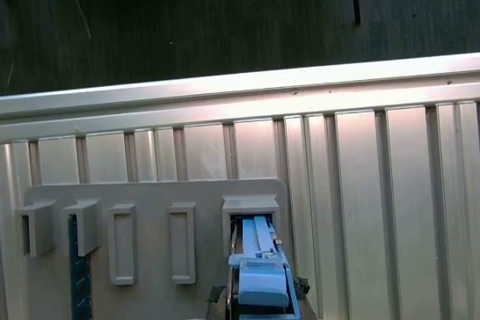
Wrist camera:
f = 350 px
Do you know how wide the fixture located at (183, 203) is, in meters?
~0.018 meters

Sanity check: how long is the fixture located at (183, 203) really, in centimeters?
~6.1 centimeters

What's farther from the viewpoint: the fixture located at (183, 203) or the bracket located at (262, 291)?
The fixture

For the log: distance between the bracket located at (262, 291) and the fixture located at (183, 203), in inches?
~6.3 inches

